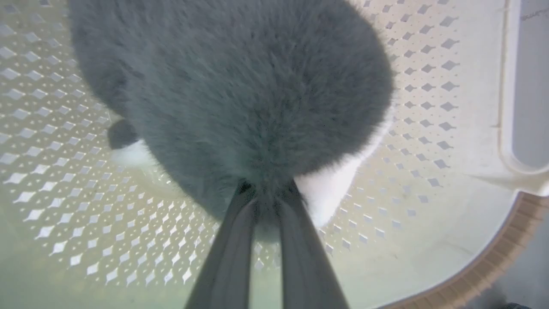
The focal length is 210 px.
Question: Depth of the basket at (428, 129) from the viewer? Round it.
Answer: 6 inches.

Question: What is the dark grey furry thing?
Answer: It looks like a plush toy with dark grey and white fur.

Question: From the camera, how far is point (107, 271)? Round it.
Answer: 5 inches.

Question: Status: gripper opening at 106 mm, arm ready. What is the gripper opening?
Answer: 106 mm.

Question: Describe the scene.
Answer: A fuzzy dark grey and white item, like a plush toy, lies in a cream plastic basket with a pattern of small holes. Two dark gripper fingers reach in from the bottom of the view and touch it. A brown ridged edge shows at the lower right.

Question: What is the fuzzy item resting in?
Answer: A cream plastic basket.

Question: Are the camera and point (79, 283) less than 3.2 inches apart?
Answer: No.

Question: Has point (404, 231) got more than 3 inches of space between it and the camera?
Answer: Yes.

